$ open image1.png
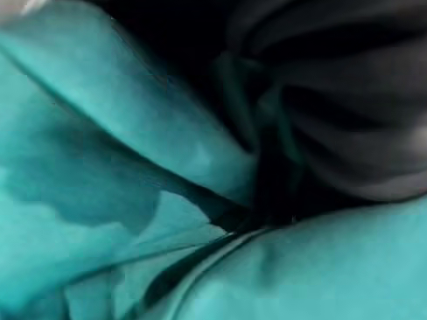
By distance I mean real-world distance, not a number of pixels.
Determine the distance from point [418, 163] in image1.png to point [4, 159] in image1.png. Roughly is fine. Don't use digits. eleven centimetres
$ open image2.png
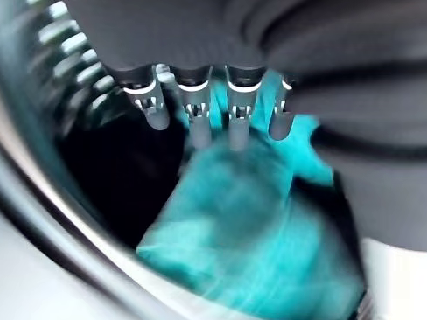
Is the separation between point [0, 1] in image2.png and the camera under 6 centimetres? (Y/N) N
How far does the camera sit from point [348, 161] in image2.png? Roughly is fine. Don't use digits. eight centimetres
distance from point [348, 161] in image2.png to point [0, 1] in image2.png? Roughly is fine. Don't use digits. fourteen centimetres
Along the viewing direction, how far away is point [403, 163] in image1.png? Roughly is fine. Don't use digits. seven centimetres
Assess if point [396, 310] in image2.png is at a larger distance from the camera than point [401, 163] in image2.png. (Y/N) Y
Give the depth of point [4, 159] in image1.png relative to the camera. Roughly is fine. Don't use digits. eight centimetres
